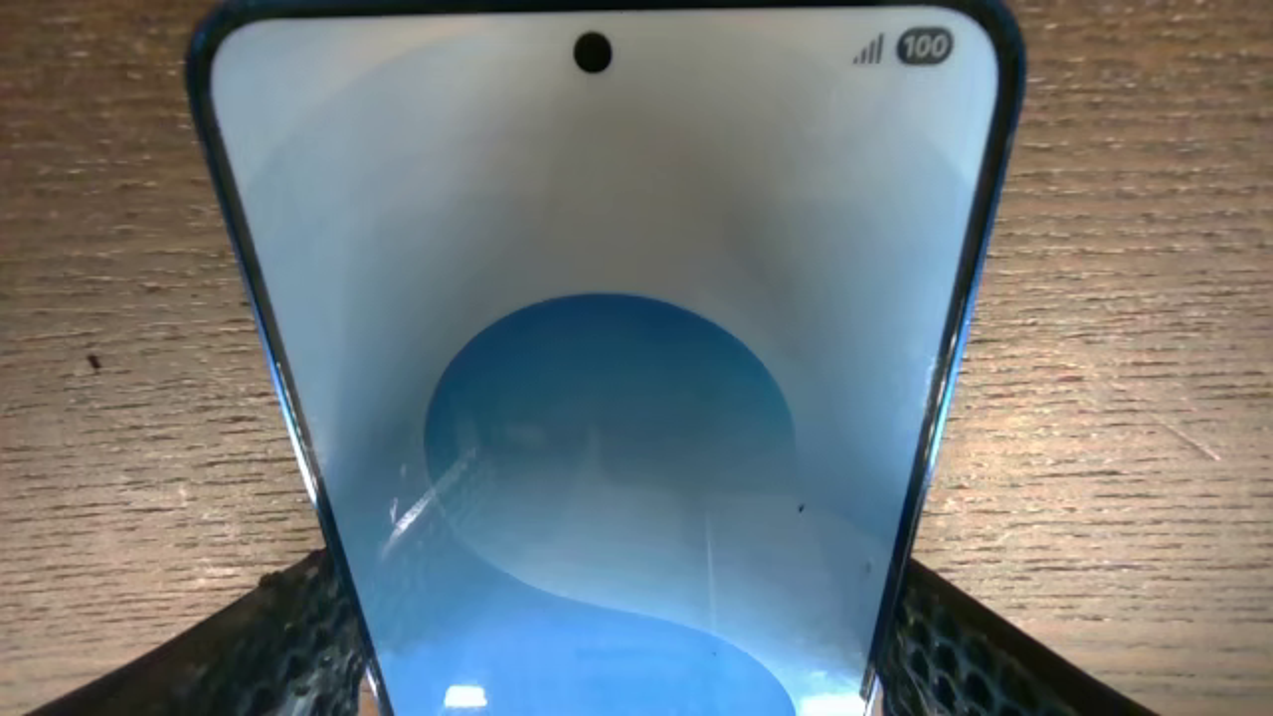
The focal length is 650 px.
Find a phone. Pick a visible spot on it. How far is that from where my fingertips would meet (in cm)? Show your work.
Where the fingertips would meet: at (631, 588), depth ≈ 9.5 cm
Phone: at (607, 215), depth ≈ 6.3 cm
Forward = object depth − fingertip depth = 6.3 − 9.5 = -3.2 cm
Right of the fingertips ≈ -0.2 cm
Down from the fingertips ≈ -4.8 cm
Straight-line distance = √(forward² + right² + down²) = √((-3.2)² + (-0.2)² + (-4.8)²) = 5.8 cm
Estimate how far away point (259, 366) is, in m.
0.083
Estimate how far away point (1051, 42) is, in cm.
6.4
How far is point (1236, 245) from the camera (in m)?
0.073
